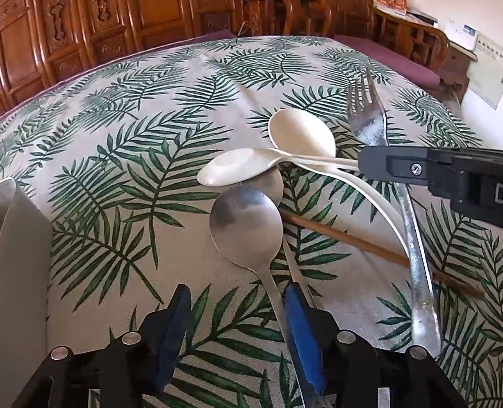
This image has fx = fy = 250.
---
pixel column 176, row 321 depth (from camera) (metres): 0.088
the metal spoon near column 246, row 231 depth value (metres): 0.144
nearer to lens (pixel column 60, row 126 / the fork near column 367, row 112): fork near column 367, row 112
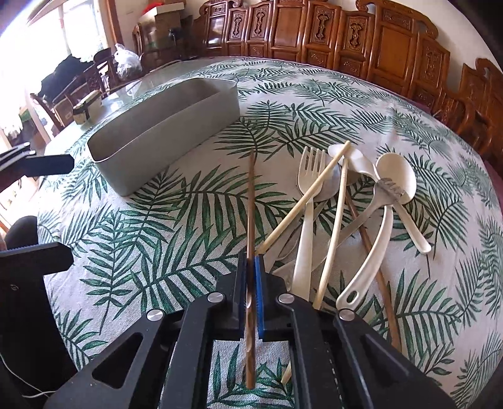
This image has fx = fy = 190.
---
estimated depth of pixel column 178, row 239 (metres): 0.151
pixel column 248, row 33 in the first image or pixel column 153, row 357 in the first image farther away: pixel column 248, row 33 in the first image
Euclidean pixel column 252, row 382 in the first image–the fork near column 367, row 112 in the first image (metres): 0.153
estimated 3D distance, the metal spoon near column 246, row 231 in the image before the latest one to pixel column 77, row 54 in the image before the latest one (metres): 1.203
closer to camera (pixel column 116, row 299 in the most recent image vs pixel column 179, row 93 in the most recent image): pixel column 116, row 299 in the most recent image
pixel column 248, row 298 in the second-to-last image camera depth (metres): 0.128
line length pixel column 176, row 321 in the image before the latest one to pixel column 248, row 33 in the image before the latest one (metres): 1.053
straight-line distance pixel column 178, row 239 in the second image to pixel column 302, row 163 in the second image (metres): 0.131
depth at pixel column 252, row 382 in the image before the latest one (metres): 0.098
